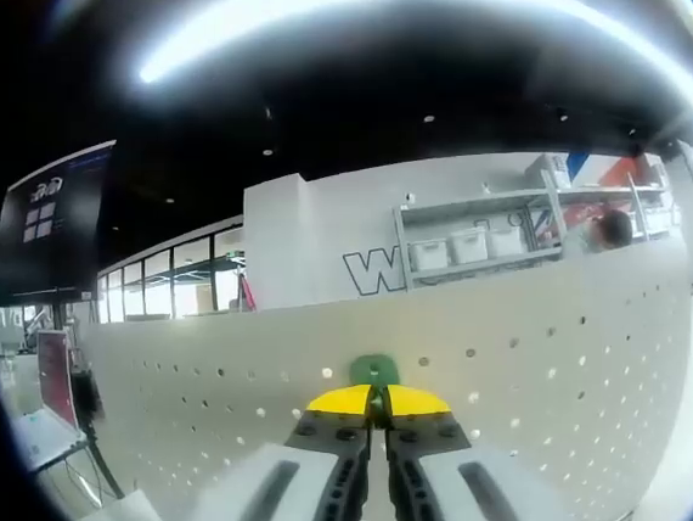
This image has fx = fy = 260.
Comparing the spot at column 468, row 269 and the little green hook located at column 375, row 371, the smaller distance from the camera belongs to the little green hook located at column 375, row 371.
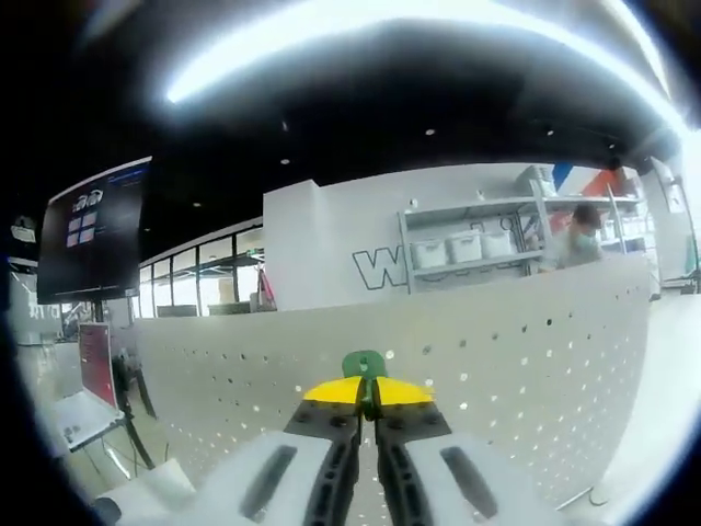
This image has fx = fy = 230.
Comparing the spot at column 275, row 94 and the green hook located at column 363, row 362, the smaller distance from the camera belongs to the green hook located at column 363, row 362.
